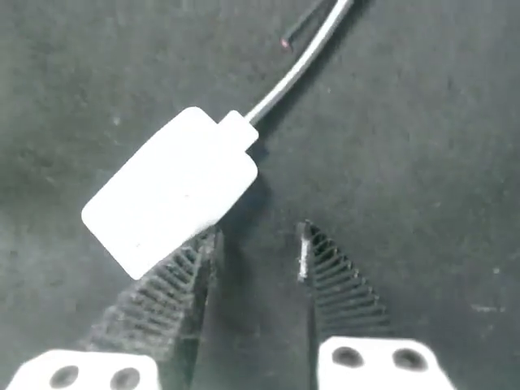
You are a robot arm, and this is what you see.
Operator: Quick question, how long is the white corded block near (192, 171)? Answer in cm.
Robot: roughly 6.1 centimetres
Operator: depth of the white corded block near (192, 171)
Answer in cm.
Robot: roughly 11.7 centimetres
Operator: How wide does the hand have to open to take the white corded block near (192, 171)? Answer in cm.
Robot: roughly 3.4 centimetres
